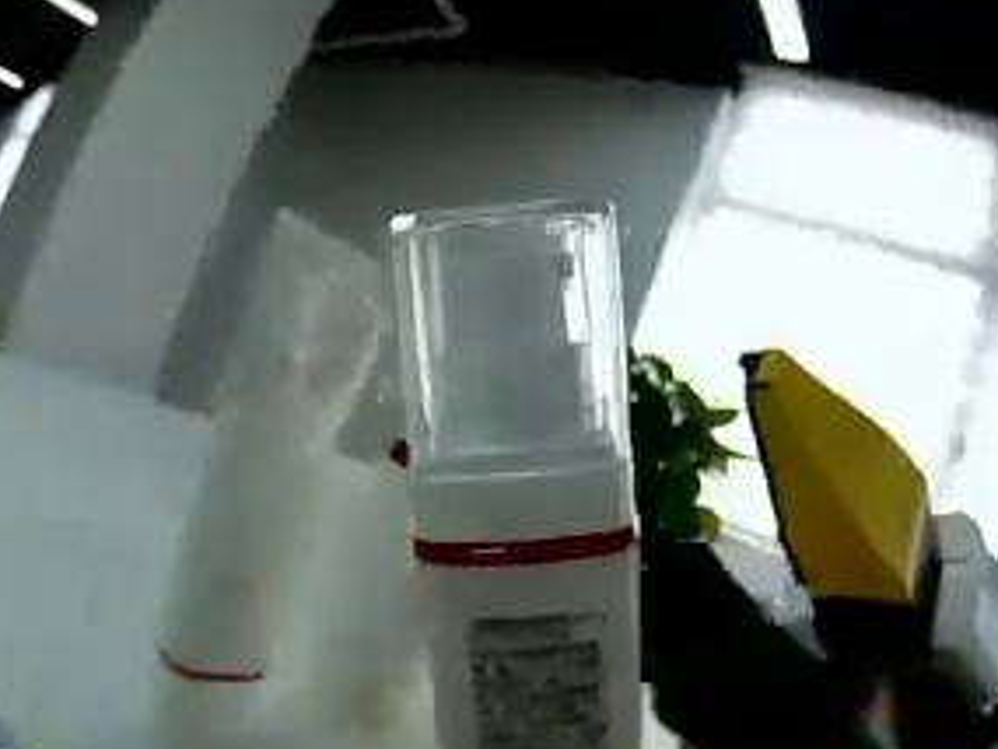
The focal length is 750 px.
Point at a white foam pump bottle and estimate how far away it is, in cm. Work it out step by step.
Location: (520, 614)
Opposite edges: (424, 597), (640, 583)
Size in pixels = √((640 − 424)² + (597 − 583)²) = 216 px
Actual size ≈ 2.7 cm
Distance from the camera = focal length × actual size / size in pixels = 750 × 2.7 / 216 = 9.4 cm
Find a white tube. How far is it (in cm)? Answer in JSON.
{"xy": [253, 481], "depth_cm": 22.8}
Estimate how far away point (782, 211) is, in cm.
255.1
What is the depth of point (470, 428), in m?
0.091
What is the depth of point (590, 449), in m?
0.090
